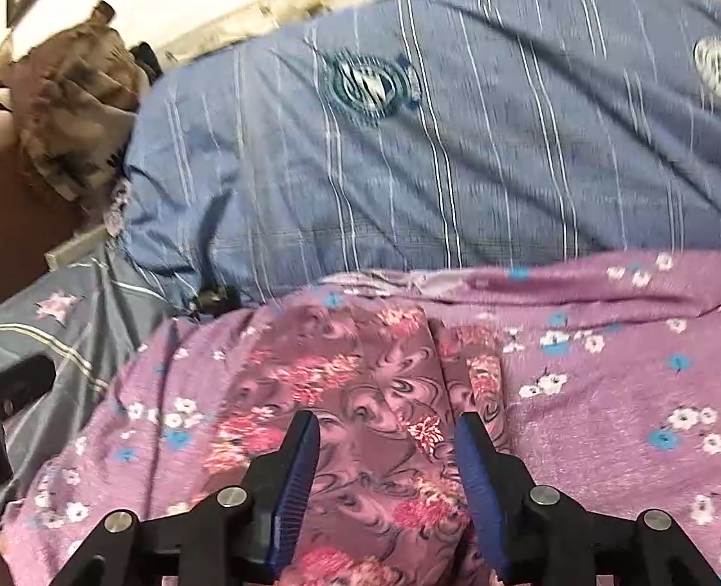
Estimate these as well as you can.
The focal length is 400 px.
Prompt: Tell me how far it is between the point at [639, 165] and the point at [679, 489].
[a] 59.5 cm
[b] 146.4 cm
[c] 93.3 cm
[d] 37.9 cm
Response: [d]

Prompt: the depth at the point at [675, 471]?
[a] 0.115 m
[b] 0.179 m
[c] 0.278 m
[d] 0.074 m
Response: [b]

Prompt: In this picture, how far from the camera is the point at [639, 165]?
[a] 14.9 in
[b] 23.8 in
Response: [a]

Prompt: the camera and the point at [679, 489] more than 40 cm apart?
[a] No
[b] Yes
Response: [a]

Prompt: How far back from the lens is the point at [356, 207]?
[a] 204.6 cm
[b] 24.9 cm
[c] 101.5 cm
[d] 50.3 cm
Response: [d]

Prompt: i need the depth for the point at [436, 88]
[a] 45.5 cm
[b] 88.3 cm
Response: [a]

